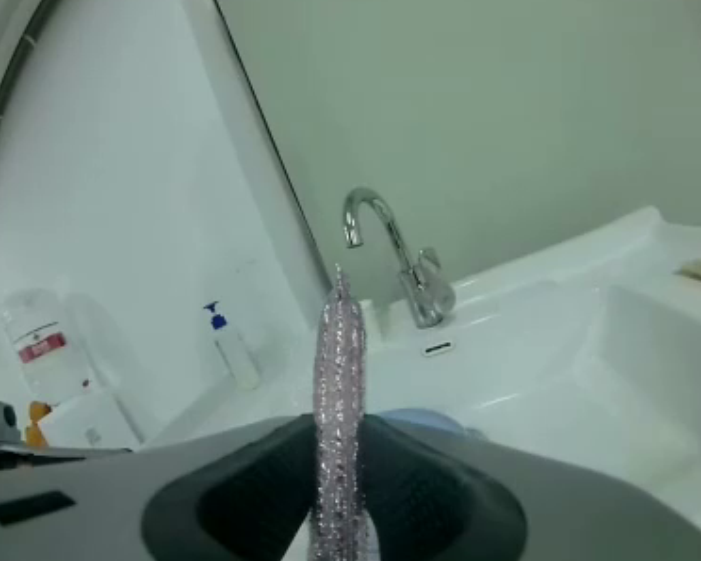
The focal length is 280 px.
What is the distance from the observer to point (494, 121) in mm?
567

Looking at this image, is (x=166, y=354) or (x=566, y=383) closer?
(x=566, y=383)

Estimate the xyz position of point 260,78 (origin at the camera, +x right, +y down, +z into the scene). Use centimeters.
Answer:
(-24.9, -56.6, 67.1)

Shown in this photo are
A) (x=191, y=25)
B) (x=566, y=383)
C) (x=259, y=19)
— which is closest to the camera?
(x=566, y=383)

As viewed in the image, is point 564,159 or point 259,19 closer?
point 564,159

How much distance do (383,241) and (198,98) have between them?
575 millimetres

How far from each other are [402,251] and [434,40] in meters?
0.551

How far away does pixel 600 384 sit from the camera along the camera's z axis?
0.325 meters

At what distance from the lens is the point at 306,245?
743mm

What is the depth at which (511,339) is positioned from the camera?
0.412 m

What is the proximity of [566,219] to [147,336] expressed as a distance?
1.210 metres

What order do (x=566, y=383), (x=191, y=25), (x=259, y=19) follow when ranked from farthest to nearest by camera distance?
(x=259, y=19)
(x=191, y=25)
(x=566, y=383)

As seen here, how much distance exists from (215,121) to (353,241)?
49.0cm

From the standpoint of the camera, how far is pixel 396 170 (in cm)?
64.6

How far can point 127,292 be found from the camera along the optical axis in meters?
0.762

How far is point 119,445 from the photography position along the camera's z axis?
842 millimetres

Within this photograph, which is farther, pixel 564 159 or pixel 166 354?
pixel 166 354

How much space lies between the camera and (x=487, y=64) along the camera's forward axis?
537mm

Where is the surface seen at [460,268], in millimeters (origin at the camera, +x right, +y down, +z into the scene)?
(265, -29, 658)

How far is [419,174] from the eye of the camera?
0.636 metres

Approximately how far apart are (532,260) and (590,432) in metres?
0.313

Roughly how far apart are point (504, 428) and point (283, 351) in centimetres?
45.4

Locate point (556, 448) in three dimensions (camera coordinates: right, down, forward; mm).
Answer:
(258, 212, 282)
